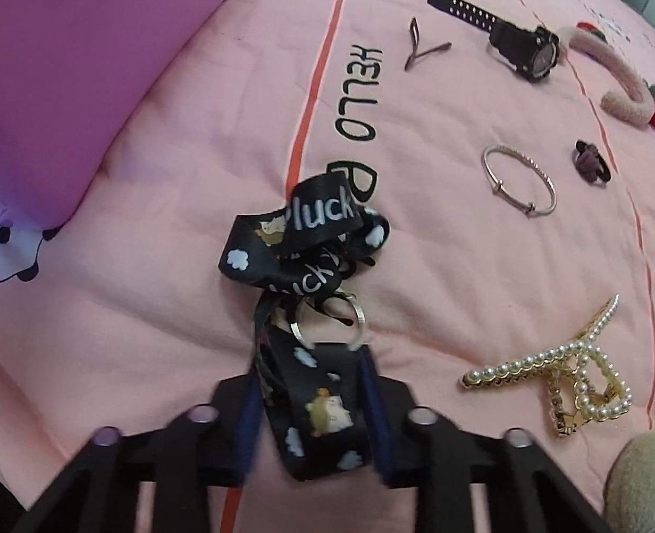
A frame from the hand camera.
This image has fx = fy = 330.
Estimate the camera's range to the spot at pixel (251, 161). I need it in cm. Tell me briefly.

The spot at pixel (251, 161) sits 15.1 centimetres from the camera.

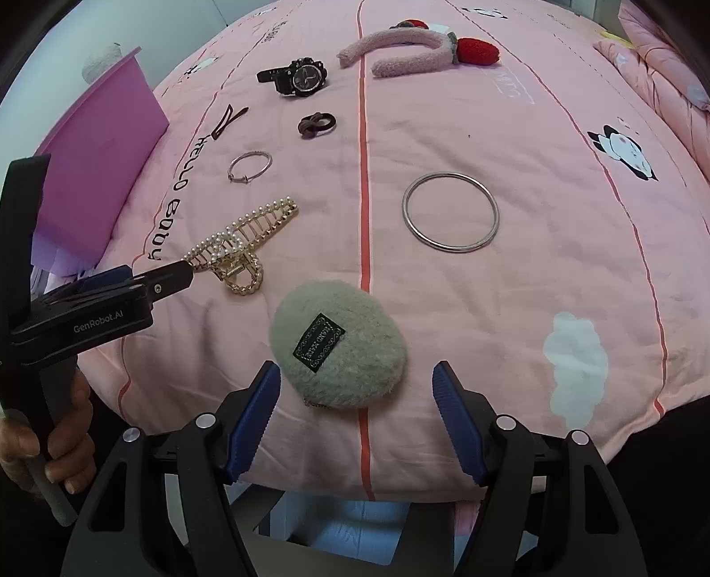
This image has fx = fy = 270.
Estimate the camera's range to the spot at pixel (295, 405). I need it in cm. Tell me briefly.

The spot at pixel (295, 405) sits 15.7 centimetres from the camera.

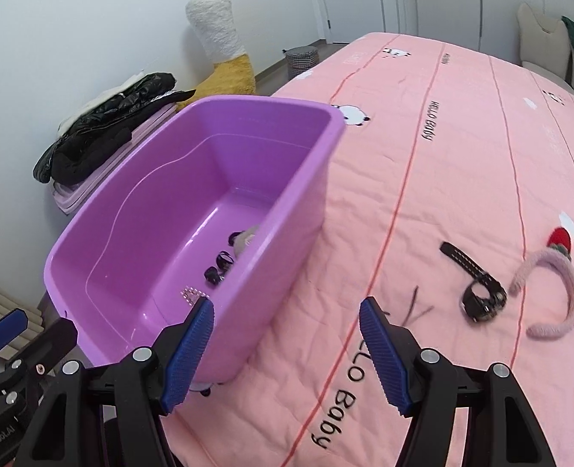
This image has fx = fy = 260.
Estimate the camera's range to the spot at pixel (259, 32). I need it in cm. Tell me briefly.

The spot at pixel (259, 32) sits 179.3 centimetres from the camera.

